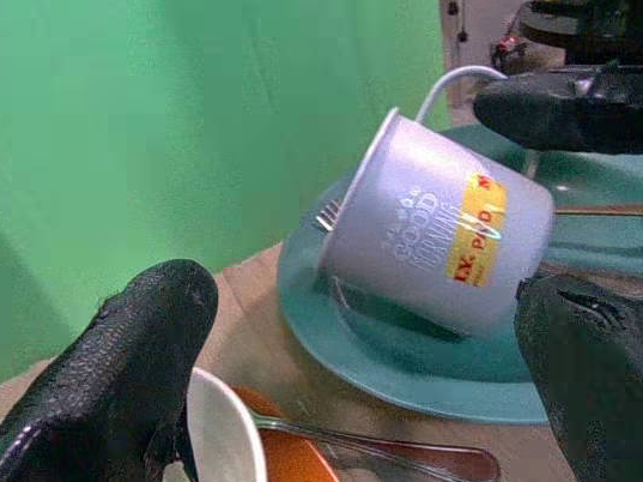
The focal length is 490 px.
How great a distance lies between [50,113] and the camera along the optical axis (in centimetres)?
30.1

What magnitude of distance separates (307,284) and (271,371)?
6.9 centimetres

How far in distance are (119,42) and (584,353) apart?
31.6 centimetres

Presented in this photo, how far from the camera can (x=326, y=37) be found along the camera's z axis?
0.363m

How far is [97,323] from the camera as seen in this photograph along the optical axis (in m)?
0.071

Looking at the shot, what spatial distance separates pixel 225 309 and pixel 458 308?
217mm

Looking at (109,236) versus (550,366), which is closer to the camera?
(550,366)

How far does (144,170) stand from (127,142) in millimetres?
23

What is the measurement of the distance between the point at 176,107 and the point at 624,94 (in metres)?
0.266

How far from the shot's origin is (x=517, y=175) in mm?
196

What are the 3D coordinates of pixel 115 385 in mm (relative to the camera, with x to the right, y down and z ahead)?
(-27, 19, 62)

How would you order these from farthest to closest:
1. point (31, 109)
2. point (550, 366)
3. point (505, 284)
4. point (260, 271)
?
point (260, 271)
point (31, 109)
point (505, 284)
point (550, 366)

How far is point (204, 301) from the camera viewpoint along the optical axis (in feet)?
0.307

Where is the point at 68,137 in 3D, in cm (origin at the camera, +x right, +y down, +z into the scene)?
(-16.3, -6.7, 31.2)

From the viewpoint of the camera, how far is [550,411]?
0.086 meters

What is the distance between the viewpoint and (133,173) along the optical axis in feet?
1.114

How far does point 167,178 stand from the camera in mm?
351

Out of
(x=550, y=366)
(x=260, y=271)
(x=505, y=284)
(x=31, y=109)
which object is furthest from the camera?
(x=260, y=271)

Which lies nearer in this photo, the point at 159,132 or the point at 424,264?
the point at 424,264

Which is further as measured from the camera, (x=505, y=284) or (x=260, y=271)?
(x=260, y=271)

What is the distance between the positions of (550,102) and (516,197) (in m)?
0.042

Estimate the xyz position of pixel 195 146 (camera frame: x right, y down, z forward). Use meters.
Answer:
(-0.091, -0.068, 0.352)

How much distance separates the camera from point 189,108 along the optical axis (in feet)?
1.112
